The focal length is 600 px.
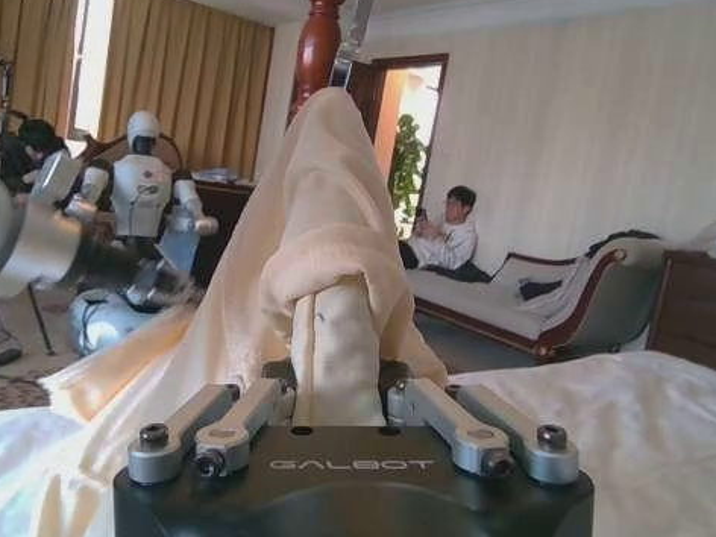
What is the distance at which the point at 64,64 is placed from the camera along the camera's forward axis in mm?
4435

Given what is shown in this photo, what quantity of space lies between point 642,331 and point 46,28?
466.1cm

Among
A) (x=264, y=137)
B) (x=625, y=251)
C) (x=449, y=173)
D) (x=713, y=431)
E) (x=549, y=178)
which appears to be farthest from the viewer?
(x=264, y=137)

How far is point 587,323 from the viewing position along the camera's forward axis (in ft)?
10.529

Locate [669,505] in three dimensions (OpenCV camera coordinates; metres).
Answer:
(0.398, 0.304, 0.814)

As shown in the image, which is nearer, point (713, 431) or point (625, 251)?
point (713, 431)

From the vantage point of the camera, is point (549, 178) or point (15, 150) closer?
point (15, 150)

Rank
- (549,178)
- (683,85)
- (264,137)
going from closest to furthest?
1. (683,85)
2. (549,178)
3. (264,137)

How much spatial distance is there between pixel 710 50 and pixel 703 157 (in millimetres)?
599

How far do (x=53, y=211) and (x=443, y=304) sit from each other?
345.5 cm

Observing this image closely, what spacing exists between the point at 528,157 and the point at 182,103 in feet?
9.932

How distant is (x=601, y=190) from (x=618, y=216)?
0.200 metres

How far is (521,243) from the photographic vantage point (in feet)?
14.128

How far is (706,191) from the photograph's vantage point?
3.429 m

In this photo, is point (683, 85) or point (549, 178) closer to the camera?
point (683, 85)

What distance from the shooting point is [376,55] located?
18.375 ft

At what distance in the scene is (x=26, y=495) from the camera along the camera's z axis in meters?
0.553

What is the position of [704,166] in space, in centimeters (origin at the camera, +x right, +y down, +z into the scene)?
(191.6, -57.5, 344.0)

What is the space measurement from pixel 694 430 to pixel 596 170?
304.4cm

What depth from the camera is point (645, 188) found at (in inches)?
144.73

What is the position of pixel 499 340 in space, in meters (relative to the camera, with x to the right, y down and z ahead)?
(0.814, 0.413, 3.563)

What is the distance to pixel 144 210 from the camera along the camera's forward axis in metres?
2.771

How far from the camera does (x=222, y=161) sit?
5.613m
